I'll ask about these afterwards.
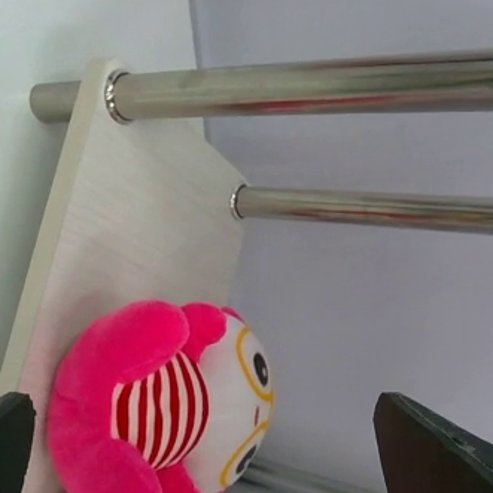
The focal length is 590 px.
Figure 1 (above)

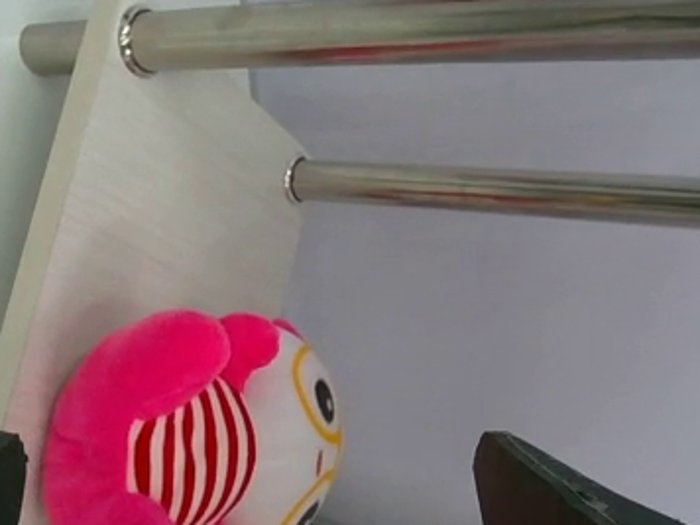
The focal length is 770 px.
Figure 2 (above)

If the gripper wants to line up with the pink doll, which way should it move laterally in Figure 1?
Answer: Left.
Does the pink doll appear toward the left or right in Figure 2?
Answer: Left.
